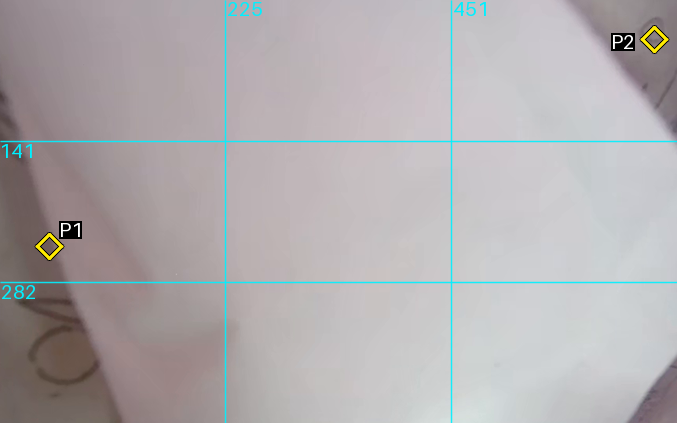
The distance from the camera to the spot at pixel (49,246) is 2.2 inches.
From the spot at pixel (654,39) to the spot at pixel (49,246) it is 4.6 inches.
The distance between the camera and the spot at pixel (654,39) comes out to 4.5 inches.
